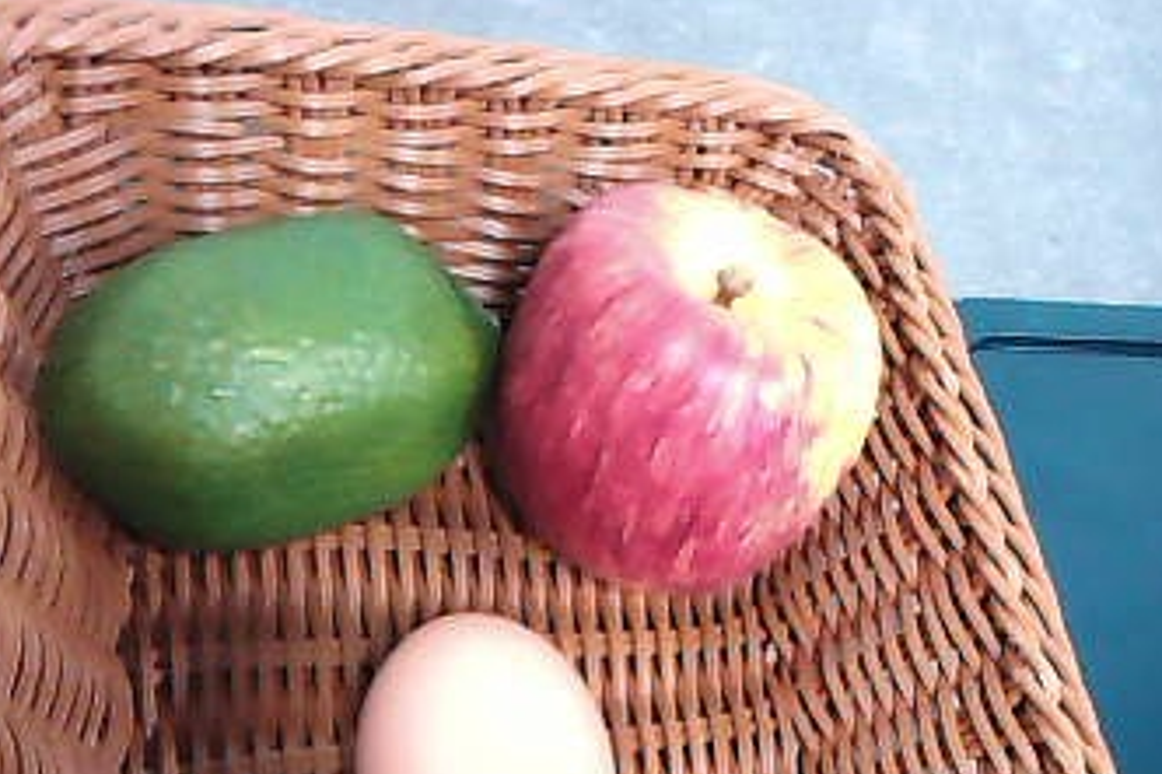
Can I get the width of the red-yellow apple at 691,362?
Just about 6.6 cm.
